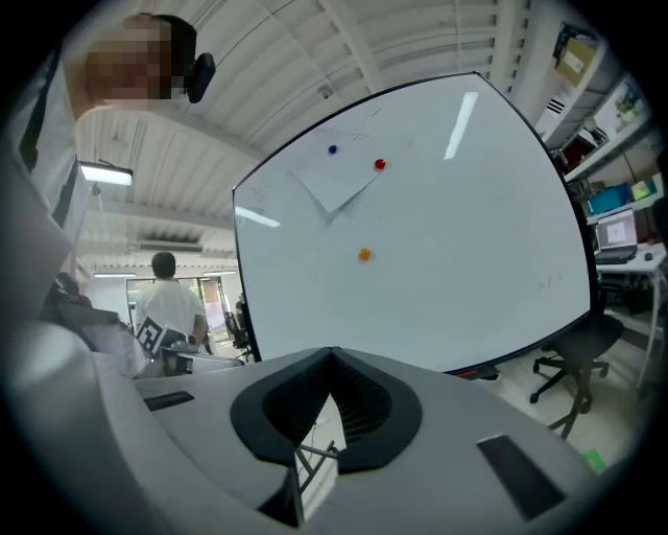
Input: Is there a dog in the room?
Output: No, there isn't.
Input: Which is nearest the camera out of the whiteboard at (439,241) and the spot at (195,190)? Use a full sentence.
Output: In the depth comparison of the whiteboard at (439,241) and the spot at (195,190), the closer one is the whiteboard at (439,241).
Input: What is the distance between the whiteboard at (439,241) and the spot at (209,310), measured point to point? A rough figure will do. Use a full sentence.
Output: distance from the whiteboard at (439,241) to the spot at (209,310) is roughly 523 cm
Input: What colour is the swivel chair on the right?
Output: Black
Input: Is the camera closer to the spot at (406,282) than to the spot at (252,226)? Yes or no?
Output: yes
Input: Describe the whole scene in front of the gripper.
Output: The view shows an indoor workspace with a large board that has a sheet of paper and a few small magnets on it. Two people are on the left, one close to the camera and one further back facing away. On the right there are shelves, a desk with a laptop and a swivel chair.
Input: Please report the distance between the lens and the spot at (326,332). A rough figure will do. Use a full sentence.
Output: The image puts the spot at (326,332) at a depth of 45 cm.
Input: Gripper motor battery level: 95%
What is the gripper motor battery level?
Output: 95%
